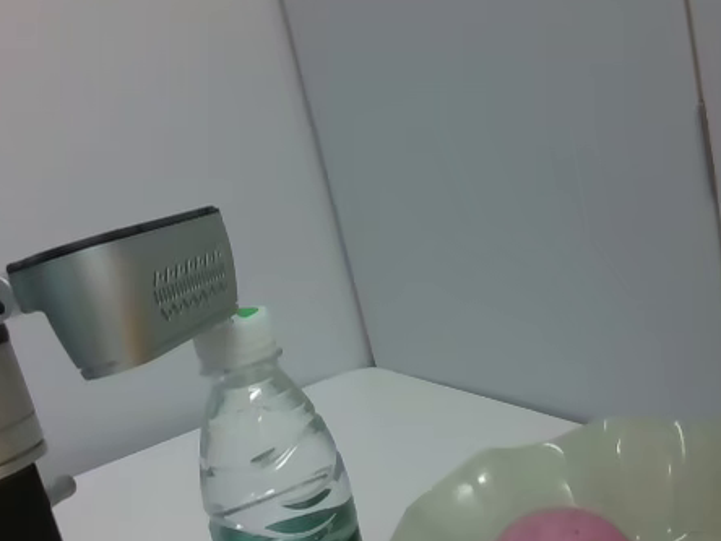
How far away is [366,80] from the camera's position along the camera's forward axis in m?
0.774

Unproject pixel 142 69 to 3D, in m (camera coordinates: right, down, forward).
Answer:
(-0.179, -0.165, 0.814)

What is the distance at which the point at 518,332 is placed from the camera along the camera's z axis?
0.698 metres

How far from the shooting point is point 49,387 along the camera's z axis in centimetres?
80.1

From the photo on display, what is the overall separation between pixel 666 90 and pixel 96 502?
48.0cm

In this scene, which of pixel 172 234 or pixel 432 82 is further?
pixel 432 82

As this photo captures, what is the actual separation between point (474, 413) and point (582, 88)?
0.261 metres

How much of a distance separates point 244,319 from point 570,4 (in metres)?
0.308

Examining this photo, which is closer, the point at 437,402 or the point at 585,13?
the point at 585,13

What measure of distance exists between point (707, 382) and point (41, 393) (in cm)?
51.6

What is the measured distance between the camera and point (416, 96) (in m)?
0.723

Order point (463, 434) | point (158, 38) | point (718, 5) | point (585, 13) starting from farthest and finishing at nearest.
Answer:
point (158, 38), point (463, 434), point (585, 13), point (718, 5)

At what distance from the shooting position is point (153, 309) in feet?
1.066

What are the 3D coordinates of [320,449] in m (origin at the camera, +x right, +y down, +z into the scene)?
(-0.016, 0.072, 0.392)

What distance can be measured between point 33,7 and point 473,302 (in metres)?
0.413

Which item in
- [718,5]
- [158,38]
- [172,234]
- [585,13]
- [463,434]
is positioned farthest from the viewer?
[158,38]

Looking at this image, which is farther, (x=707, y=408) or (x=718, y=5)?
(x=707, y=408)

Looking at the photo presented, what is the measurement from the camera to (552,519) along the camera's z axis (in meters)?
0.417

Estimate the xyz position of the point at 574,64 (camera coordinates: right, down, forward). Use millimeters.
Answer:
(124, -120, 584)

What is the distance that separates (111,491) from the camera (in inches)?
28.81

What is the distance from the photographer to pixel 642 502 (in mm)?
490

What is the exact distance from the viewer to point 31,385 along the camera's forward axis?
0.796m

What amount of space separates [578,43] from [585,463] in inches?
9.46
